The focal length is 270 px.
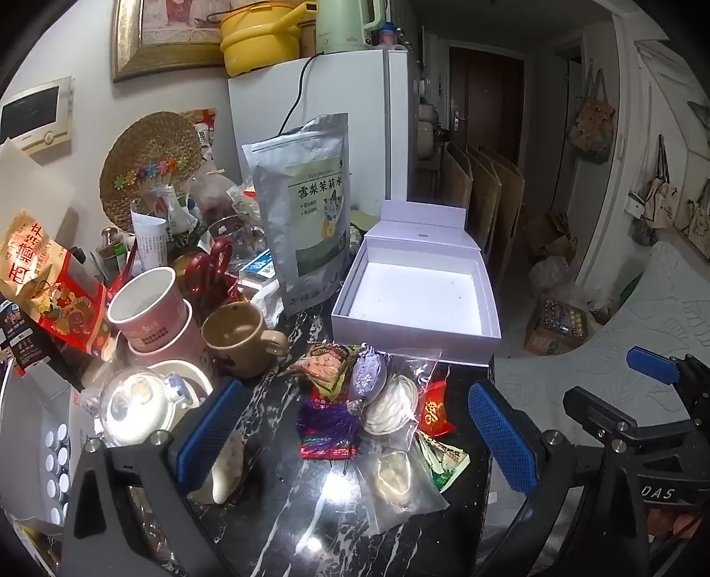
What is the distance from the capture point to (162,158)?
37.6 cm

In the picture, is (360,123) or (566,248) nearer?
(360,123)

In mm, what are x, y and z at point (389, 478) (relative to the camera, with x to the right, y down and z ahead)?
(34, 169, 218)

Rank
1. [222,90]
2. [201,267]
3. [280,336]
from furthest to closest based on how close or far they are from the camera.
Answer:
[222,90] → [280,336] → [201,267]

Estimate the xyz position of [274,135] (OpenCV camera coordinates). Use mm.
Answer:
(-218, -450, 625)

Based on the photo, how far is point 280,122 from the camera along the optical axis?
0.597 meters

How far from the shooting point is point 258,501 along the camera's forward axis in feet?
0.707

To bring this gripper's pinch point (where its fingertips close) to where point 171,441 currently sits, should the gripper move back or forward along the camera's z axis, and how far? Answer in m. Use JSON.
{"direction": "back", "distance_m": 0.068}

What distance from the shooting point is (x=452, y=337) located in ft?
1.038

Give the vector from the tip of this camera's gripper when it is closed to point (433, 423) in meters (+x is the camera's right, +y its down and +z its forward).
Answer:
(0.085, 0.096, 0.129)

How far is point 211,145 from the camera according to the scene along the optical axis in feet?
1.820

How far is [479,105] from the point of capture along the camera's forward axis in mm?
2378

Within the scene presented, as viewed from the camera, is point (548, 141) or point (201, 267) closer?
point (201, 267)

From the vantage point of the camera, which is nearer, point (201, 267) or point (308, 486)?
point (308, 486)

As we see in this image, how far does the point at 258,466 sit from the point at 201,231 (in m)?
0.345

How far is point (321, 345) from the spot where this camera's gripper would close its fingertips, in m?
0.217

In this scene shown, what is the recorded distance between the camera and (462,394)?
1.016 ft

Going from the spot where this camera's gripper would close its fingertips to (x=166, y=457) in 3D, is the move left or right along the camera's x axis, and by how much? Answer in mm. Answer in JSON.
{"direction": "left", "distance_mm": 56}

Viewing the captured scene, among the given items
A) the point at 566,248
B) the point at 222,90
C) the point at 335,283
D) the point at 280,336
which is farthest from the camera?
the point at 566,248

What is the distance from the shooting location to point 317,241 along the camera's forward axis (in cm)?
39.4

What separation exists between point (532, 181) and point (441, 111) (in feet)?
4.265

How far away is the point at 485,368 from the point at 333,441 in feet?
0.733

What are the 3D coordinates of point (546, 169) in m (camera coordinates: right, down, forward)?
(1.992, -1.348, 2.053)

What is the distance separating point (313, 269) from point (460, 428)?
0.302m

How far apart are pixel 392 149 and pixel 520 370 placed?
653 millimetres

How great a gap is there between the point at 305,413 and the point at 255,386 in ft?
0.286

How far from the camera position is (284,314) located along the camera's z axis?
428 millimetres
